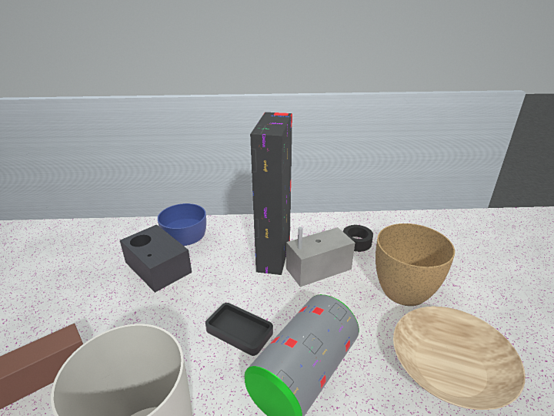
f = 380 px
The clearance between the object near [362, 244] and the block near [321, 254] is 2.3 cm.
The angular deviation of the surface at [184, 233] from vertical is 3 deg.
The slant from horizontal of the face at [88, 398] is 88 deg.
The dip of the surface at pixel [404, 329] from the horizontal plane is 45 deg.
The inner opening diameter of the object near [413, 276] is 8.9 cm.
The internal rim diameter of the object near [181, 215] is 7.3 cm.
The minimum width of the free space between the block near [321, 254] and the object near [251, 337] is 8.2 cm.
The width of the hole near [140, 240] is 2.9 cm.
